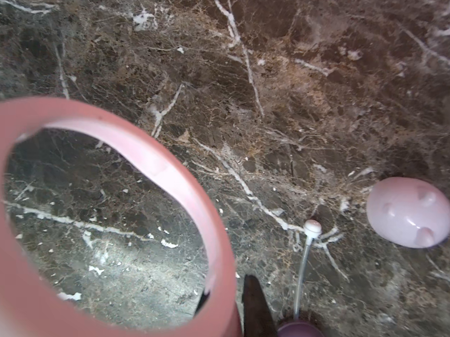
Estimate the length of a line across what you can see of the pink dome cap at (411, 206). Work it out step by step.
True size ≈ 6.3 cm
Edge pixels: (399, 244), (421, 180)
Size in the image = √((421 − 399)² + (244 − 180)²) = 68 px
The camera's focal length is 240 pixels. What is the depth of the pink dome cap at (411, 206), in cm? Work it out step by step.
Depth = focal length × true size ÷ size in the image = 240 × 6.3 ÷ 68 = 22.2 cm
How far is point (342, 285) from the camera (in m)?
0.267
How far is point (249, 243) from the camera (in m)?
0.277
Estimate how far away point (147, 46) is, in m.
0.300
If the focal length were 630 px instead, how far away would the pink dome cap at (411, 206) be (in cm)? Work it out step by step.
Depth = focal length × true size ÷ size in the image = 630 × 6.3 ÷ 68 = 58.4 cm
